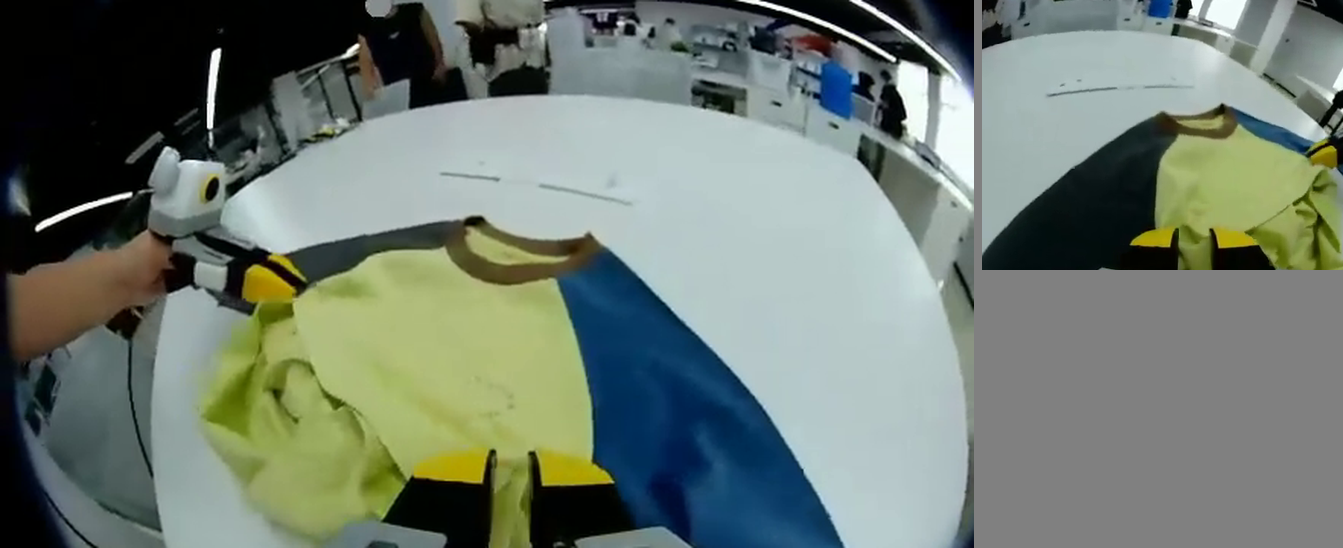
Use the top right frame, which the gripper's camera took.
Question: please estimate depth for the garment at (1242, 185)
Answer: 0.18 m.

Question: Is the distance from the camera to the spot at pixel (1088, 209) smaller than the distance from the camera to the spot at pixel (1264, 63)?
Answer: Yep.

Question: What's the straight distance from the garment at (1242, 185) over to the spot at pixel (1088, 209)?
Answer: 0.16 m.

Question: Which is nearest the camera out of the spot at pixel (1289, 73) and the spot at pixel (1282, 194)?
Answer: The spot at pixel (1282, 194).

